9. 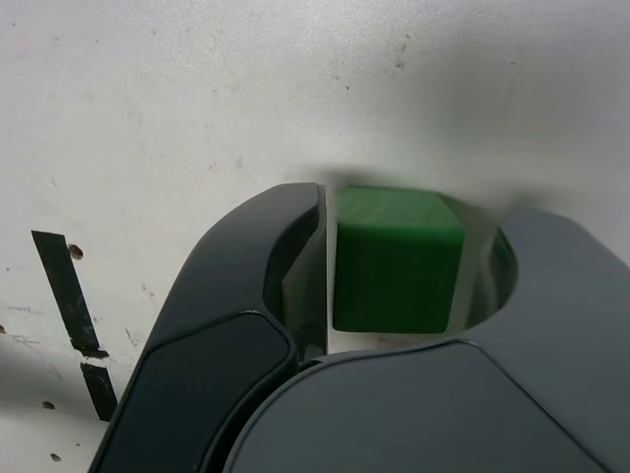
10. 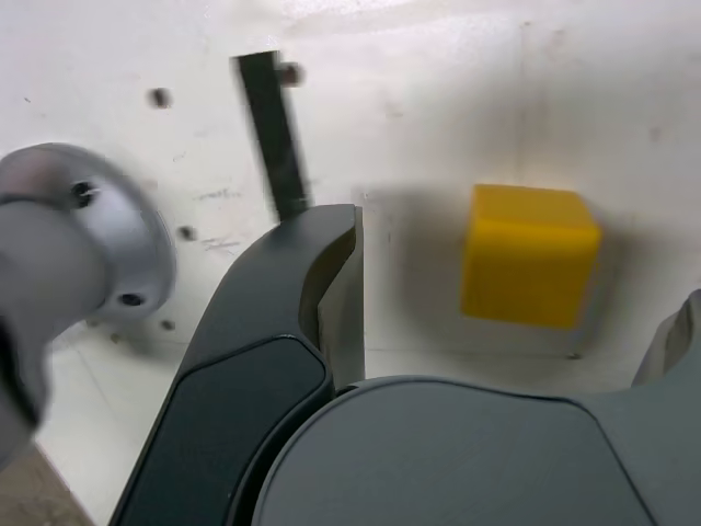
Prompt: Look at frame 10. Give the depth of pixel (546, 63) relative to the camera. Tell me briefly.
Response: From the lens, pixel (546, 63) is about 15.0 centimeters away.

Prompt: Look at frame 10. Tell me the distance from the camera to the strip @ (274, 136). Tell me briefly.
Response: Measured from the camera, the strip @ (274, 136) is 18.5 centimeters away.

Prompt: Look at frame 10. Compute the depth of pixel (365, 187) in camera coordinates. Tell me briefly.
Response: In camera coordinates, pixel (365, 187) has a depth of 18.7 centimeters.

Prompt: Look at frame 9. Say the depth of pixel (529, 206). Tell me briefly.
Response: The camera sees pixel (529, 206) at a depth of 15.5 centimeters.

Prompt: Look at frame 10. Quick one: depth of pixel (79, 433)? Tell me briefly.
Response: The depth of pixel (79, 433) is 33.4 centimeters.

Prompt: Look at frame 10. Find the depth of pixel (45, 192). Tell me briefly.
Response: The picture puts pixel (45, 192) at a depth of 20.1 centimeters.

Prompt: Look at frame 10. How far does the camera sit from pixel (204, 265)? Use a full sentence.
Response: Seen from the camera, pixel (204, 265) lies at a depth of 22.7 centimeters.

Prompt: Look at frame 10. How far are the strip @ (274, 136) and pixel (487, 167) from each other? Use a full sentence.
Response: The distance of the strip @ (274, 136) from pixel (487, 167) is about 9.1 centimeters.

